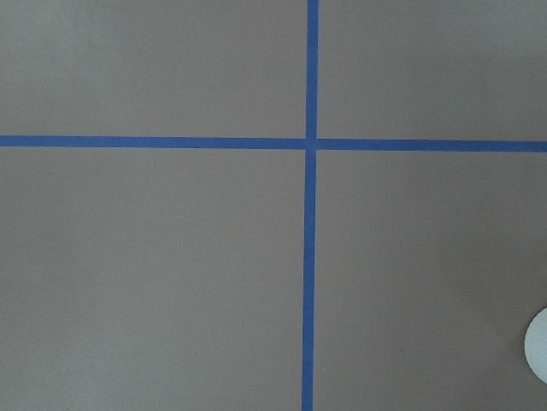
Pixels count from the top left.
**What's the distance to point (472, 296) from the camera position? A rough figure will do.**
35 centimetres.

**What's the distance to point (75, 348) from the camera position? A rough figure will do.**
36 centimetres.

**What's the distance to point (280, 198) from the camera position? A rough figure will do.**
36 centimetres.

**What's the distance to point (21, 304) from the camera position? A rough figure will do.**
36 centimetres.

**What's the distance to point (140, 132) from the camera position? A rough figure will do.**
36 centimetres.

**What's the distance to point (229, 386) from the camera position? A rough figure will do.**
35 centimetres.

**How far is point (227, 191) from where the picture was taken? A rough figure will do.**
36 centimetres.

